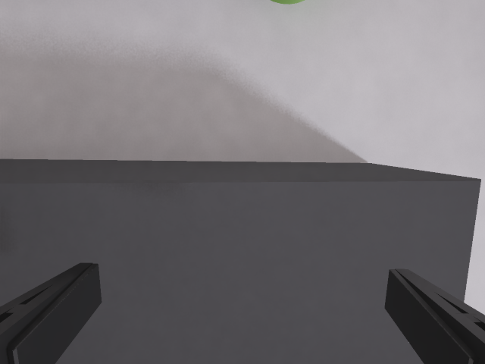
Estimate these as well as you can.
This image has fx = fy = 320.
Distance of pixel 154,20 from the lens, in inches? 6.8 in
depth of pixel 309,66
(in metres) 0.197 m
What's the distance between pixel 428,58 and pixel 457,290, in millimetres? 154 mm
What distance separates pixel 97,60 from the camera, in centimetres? 16.8 cm
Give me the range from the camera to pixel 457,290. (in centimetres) 14.6 cm
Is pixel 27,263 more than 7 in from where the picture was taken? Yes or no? no
